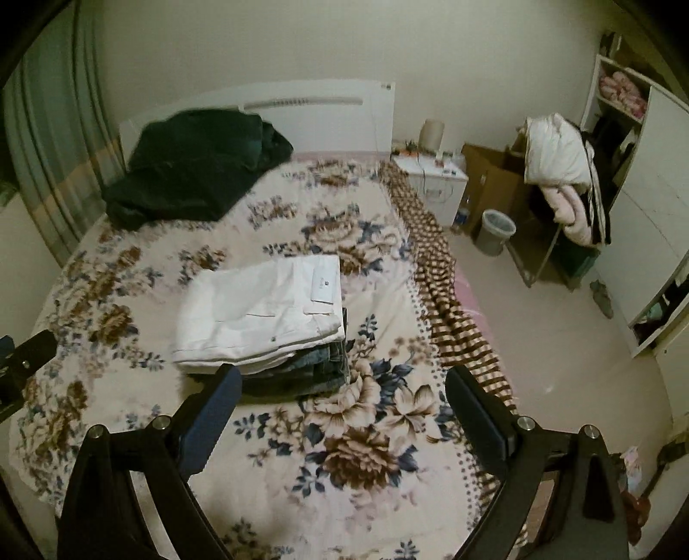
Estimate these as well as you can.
Report the depth difference of point (517, 353) with respect to point (120, 197). Answer in centimetres.

roughly 36 cm

So how far away from us is point (316, 392) in this picture, in centimetres?

roughly 56 cm

Which one is more distant from the lens: point (387, 332) or point (327, 66)?

point (327, 66)

